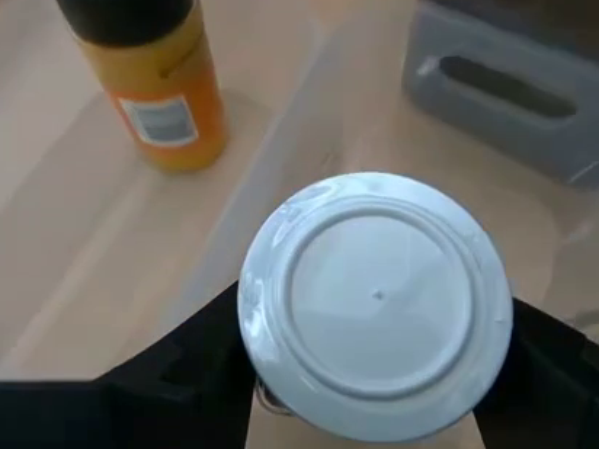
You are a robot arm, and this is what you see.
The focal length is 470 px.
Question: Is the distance from the camera to the white jar lid at (377, 305) smaller than the distance from the camera to the spot at (316, 141)? Answer yes or no.
Answer: Yes.

Question: distance from camera to the spot at (192, 250)?
Answer: 22.5 centimeters.

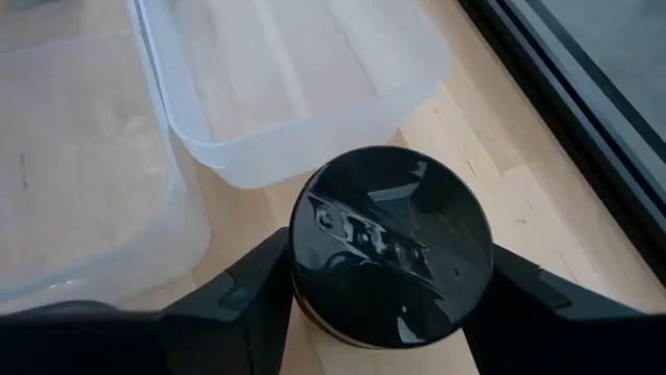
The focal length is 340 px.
Question: Is the distance from the camera to the spot at (223, 220) smaller than the distance from the camera to the cap at (311, 313)? Answer yes or no.
Answer: No.

Question: distance from camera to the dark-capped spice jar at (390, 260)?
Answer: 7.3 centimeters.

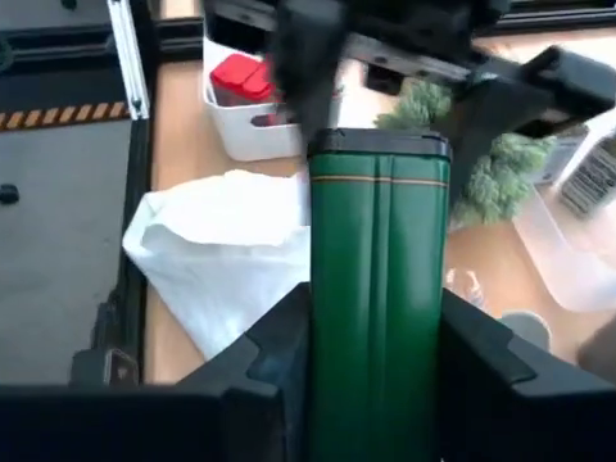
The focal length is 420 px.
Question: Is the distance from the camera to the plant at (503, 179) smaller than the distance from the camera to the upright green tin at (377, 271)? Answer yes or no.
Answer: No.

Question: distance from camera to the bag at (218, 250)?
Answer: 32.2 centimeters.

